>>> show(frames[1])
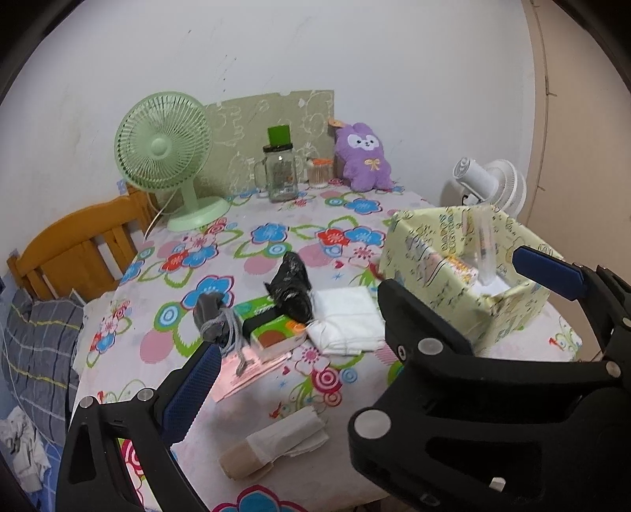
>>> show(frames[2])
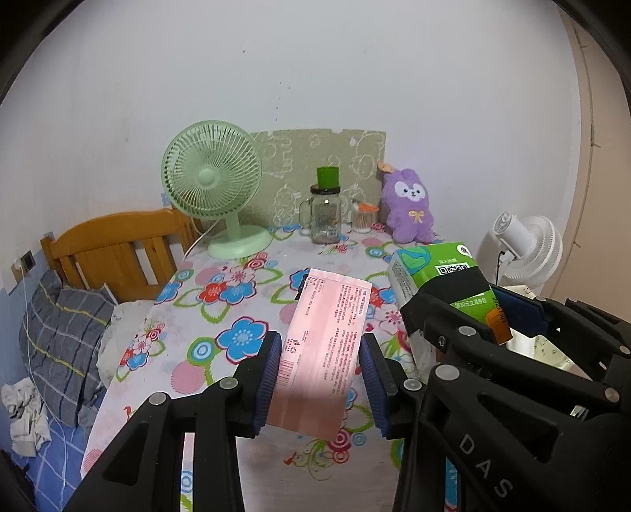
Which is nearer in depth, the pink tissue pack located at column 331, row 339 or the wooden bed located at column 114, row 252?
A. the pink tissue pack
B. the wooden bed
A.
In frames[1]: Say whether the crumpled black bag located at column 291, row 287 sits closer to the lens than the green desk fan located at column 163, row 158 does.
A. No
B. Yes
B.
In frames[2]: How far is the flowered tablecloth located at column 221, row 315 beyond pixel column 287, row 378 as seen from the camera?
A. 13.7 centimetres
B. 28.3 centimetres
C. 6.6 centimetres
B.
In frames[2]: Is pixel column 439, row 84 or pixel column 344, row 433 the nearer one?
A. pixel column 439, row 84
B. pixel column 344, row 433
B.
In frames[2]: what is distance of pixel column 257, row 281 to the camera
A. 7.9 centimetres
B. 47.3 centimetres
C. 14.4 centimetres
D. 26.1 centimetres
B.
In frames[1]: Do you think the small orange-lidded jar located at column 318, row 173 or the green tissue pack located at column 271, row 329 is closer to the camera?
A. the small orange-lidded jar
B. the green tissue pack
B.
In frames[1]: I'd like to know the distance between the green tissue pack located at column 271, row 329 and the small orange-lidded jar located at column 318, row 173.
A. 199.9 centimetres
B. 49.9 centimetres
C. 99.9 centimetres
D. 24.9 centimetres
B.
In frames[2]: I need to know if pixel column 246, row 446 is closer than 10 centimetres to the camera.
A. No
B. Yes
A.
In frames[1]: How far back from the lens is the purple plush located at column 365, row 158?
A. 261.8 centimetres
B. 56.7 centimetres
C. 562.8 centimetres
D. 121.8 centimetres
B.
